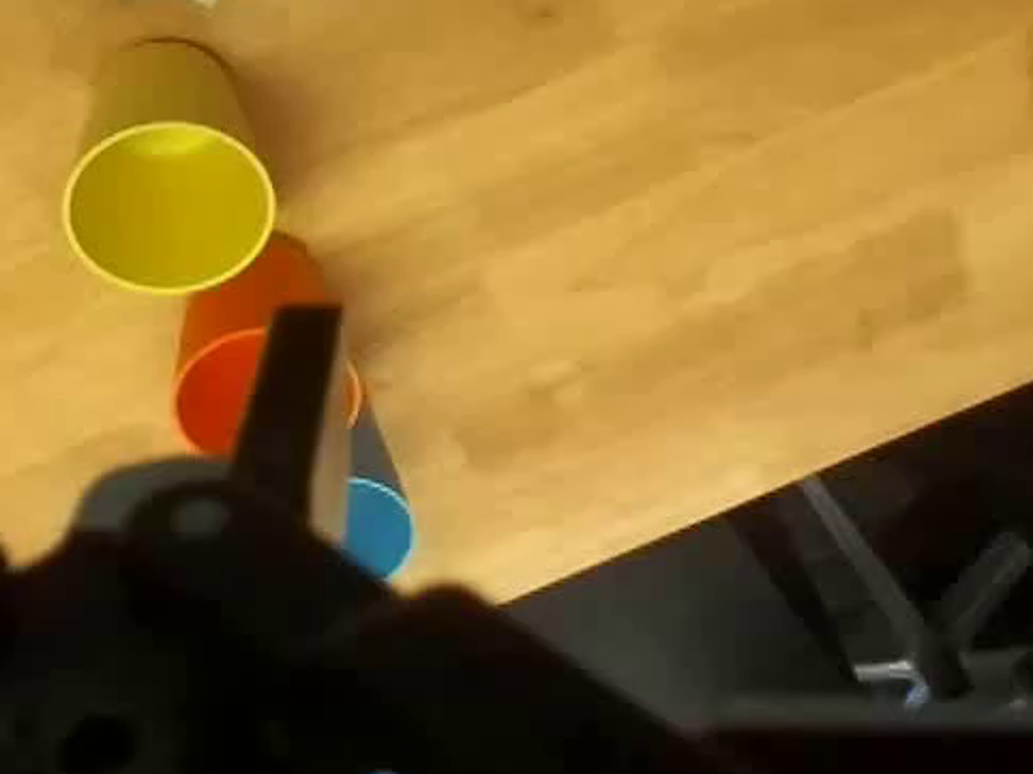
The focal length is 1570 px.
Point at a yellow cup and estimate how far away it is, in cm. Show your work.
Pixel: (170, 200)
Edge pixels: (143, 290), (214, 57)
Size in pixels = sqrt((214 - 143)^2 + (290 - 57)^2) = 244 px
True size ≈ 9.5 cm
Distance = focal length * true size / size in pixels = 1570 * 9.5 / 244 = 61.1 cm
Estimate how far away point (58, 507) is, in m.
0.77
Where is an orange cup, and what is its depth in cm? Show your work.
Pixel: (228, 314)
Edge pixels: (177, 423), (298, 241)
Size in pixels = sqrt((298 - 177)^2 + (423 - 241)^2) = 219 px
True size ≈ 9.3 cm
Distance = focal length * true size / size in pixels = 1570 * 9.3 / 219 = 66.7 cm
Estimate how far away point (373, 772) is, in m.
0.09
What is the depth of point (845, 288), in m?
0.78
